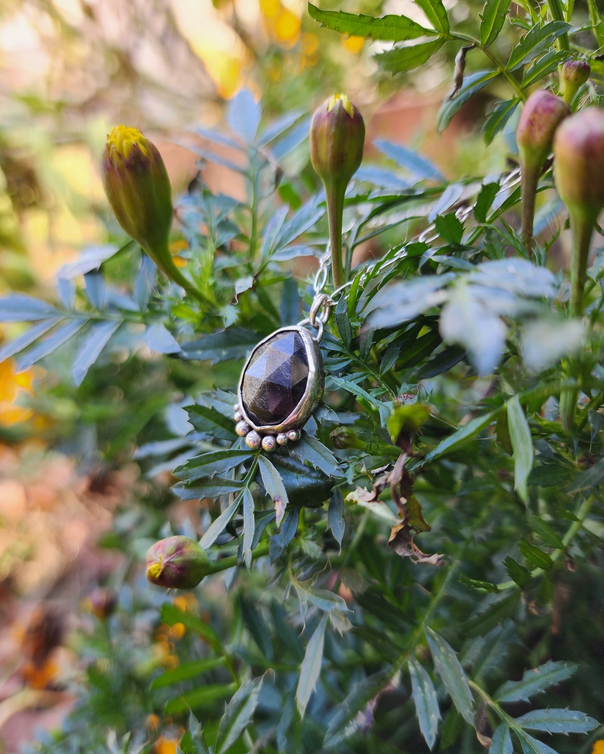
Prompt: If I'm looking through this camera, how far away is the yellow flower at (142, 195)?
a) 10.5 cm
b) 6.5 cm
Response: a

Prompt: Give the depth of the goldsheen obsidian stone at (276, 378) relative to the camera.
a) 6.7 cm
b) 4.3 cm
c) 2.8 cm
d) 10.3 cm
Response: d

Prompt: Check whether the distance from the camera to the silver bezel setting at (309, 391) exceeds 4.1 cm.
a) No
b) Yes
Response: b

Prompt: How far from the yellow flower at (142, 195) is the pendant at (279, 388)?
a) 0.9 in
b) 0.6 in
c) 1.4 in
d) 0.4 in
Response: c

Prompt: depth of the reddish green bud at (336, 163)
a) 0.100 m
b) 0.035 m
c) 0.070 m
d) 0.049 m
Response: a

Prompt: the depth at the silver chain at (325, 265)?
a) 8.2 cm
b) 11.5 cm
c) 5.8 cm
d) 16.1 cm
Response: b

